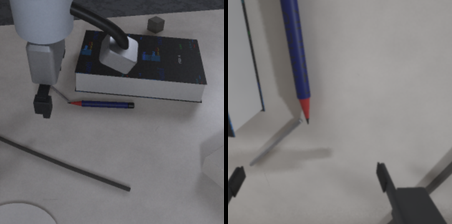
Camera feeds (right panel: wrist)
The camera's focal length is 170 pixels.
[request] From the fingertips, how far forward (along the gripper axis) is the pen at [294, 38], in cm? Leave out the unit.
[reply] 2
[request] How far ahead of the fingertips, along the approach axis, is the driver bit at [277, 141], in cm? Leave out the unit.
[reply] 3
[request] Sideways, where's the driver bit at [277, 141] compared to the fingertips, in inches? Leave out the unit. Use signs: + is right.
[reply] -1
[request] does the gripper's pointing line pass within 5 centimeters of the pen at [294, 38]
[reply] No.
